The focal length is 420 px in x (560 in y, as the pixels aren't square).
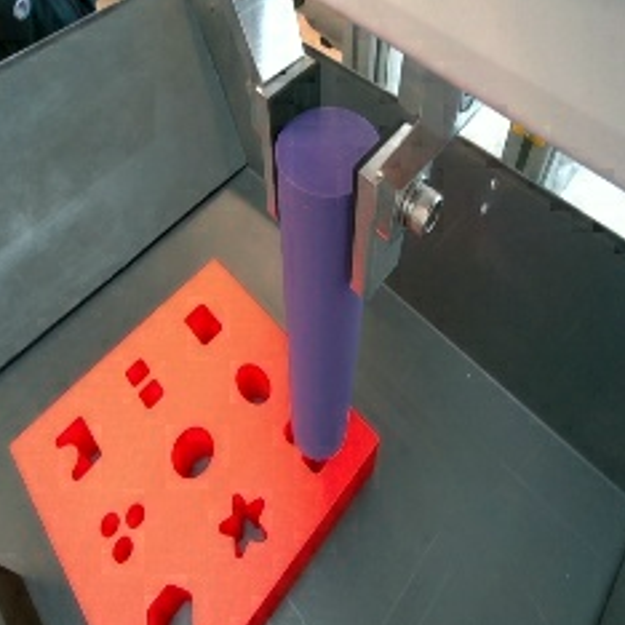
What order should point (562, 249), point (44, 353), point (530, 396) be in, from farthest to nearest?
point (44, 353) > point (530, 396) > point (562, 249)

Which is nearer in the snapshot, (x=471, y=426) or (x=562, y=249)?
(x=562, y=249)

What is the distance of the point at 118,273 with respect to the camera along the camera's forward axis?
0.50m

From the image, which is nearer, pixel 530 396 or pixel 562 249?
pixel 562 249

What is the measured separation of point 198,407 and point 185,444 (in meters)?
0.03

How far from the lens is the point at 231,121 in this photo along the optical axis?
0.58 meters

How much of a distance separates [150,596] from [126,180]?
0.37 metres

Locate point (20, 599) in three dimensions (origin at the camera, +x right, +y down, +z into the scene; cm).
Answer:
(-23.0, 17.0, 32.1)

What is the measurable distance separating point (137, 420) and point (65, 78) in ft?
1.08

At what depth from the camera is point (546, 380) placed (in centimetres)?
38.4

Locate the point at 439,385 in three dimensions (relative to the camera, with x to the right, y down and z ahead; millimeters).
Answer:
(129, 56, 425)

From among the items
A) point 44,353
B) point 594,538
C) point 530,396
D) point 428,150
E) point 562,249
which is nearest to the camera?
point 428,150

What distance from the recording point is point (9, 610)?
299 millimetres

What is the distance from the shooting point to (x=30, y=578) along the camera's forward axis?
0.35m

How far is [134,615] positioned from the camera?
0.29 m

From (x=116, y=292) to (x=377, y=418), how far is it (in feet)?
1.06

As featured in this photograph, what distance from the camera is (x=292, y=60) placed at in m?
0.13

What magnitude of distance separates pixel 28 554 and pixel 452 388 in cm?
40.9

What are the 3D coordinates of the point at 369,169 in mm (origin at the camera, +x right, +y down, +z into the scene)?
(15, -28, 109)

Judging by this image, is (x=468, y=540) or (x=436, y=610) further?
(x=468, y=540)

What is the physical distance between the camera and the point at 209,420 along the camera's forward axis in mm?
359

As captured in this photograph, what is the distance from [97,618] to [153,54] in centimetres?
47.8

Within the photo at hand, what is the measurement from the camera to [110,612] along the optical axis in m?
0.29
